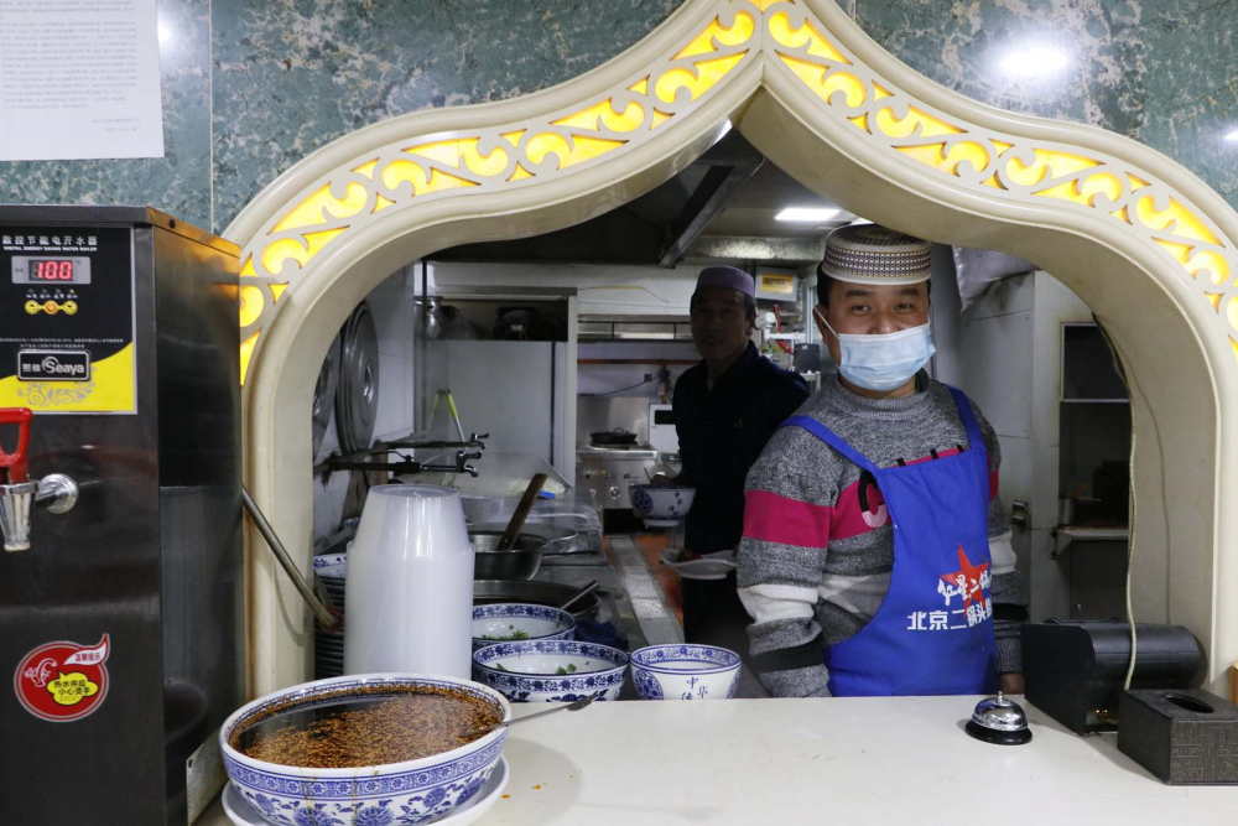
the electrical cable on wall at pixel x=1133, y=495 → the blue and white porcelain bowl at pixel x=551, y=670 length: 0.94 m.
farther one between the spot at x=448, y=216 and the electrical cable on wall: The electrical cable on wall.
the spot at x=556, y=660/the spot at x=43, y=134 closer to camera: The spot at x=43, y=134.
the man wearing face mask at pixel x=880, y=507 camera distance: 2.02 m.
depth reading for the blue and white porcelain bowl at pixel x=551, y=670: 1.79 m.
depth at the spot at x=1033, y=11: 1.62 m.
